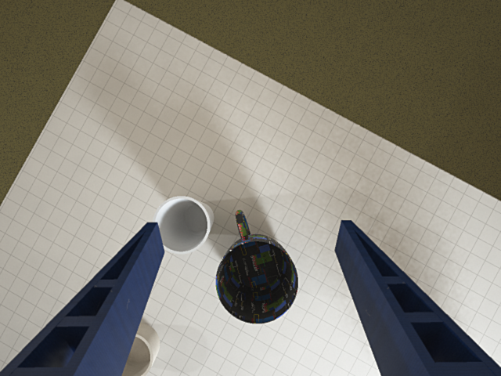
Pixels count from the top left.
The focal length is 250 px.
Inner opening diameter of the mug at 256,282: 0.09 meters
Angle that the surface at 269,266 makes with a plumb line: 90 degrees
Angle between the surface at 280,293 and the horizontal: 86 degrees
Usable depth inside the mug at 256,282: 0.09 meters
